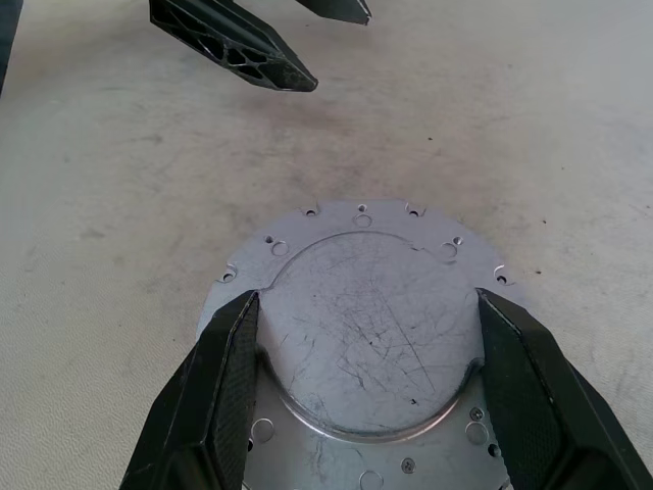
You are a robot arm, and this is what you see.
Question: What's the camera depth reading for point (38,244)?
Answer: 143 millimetres.

Question: What's the distance from my viewpoint to the lid at (362,326)?
Answer: 99 millimetres.

Question: Compute the depth of point (100,204) in camera coordinates.
Answer: 153 millimetres.

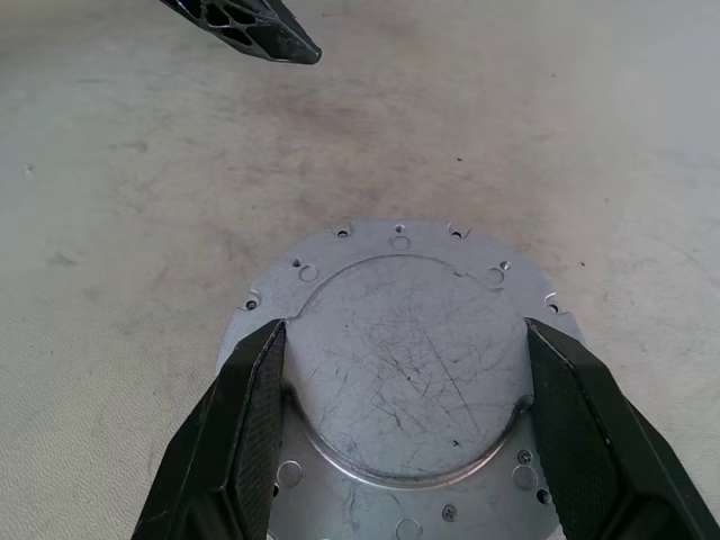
Question: What's the camera depth reading for the lid at (407,370)?
Answer: 98 millimetres.

Question: What's the distance from my viewpoint to point (72,406)?
Answer: 118 millimetres.

Question: Compute the depth of point (347,190) in camera coordinates.
Answer: 171 millimetres.

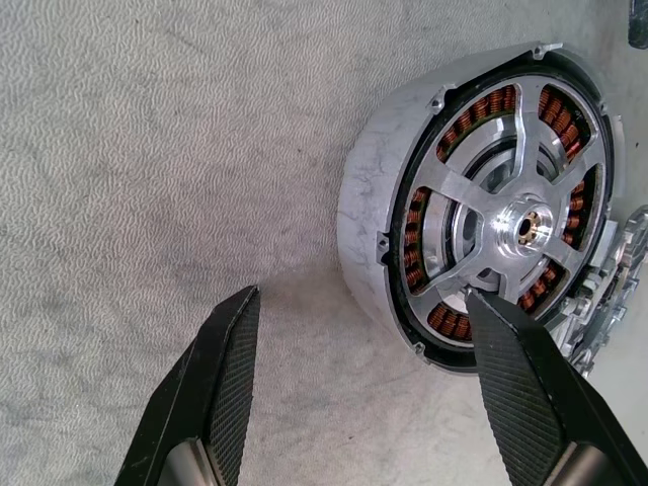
Question: What's the camera depth reading for the spoked rotor at (527,226)?
Answer: 125 millimetres.

Question: What's the distance from my viewpoint to point (563,84)?
Answer: 115 millimetres.

Question: Compute the depth of point (110,75) in camera coordinates.
Answer: 86 millimetres.

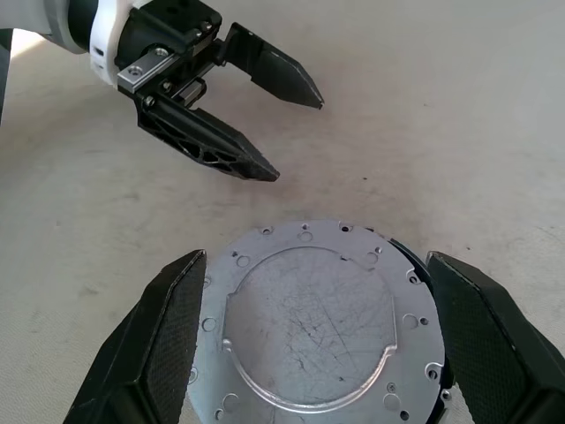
Question: What's the camera depth reading for the motor housing at (406,256)?
Answer: 138 millimetres.

Question: What's the distance from my viewpoint to point (376,254)?
Answer: 135 millimetres.

Question: Compute the depth of point (392,375) in camera coordinates.
Answer: 109 millimetres.

